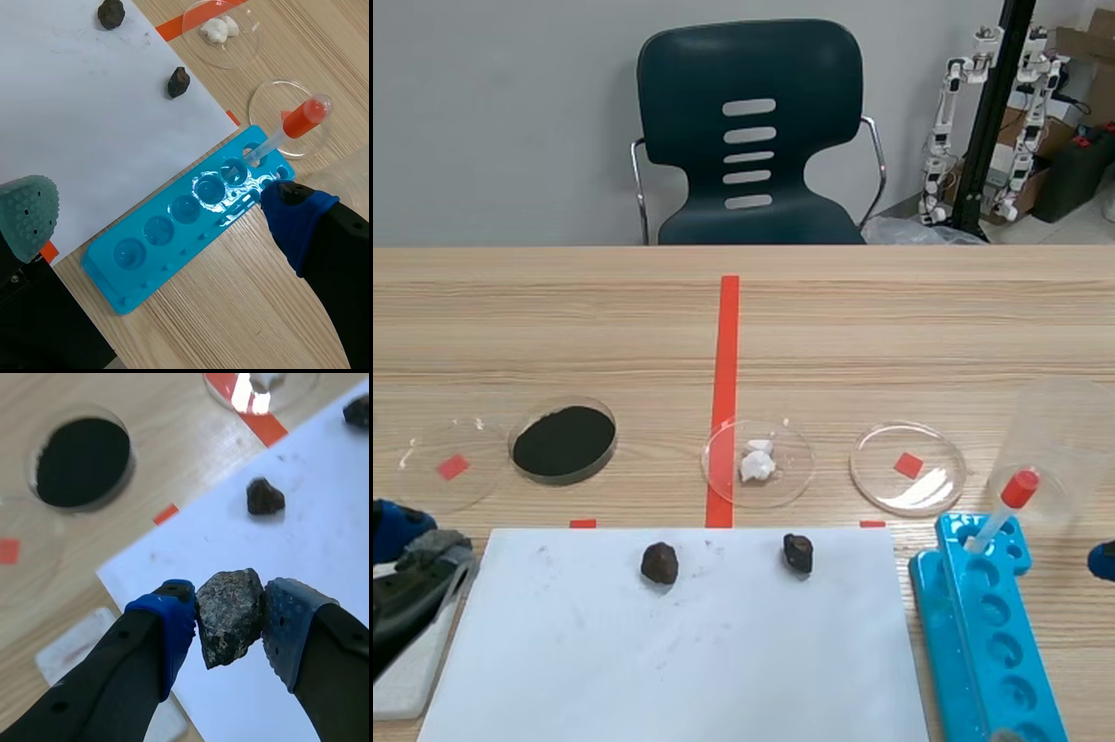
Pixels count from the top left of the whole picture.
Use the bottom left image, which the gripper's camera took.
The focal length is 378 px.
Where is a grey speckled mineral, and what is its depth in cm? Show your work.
Pixel: (228, 610)
Opposite edges: (226, 571), (236, 659)
Size in the image = √((236 - 226)² + (659 - 571)²) = 89 px
Actual size ≈ 3.4 cm
Depth = focal length · actual size / size in the image = 378 · 3.4 / 89 = 14.4 cm
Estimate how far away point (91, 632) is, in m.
0.259
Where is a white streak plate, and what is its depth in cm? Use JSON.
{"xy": [76, 645], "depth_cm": 25.8}
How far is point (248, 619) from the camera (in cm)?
13.6
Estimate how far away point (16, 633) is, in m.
0.277
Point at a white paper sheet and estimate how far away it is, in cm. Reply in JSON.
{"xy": [366, 544], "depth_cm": 25.7}
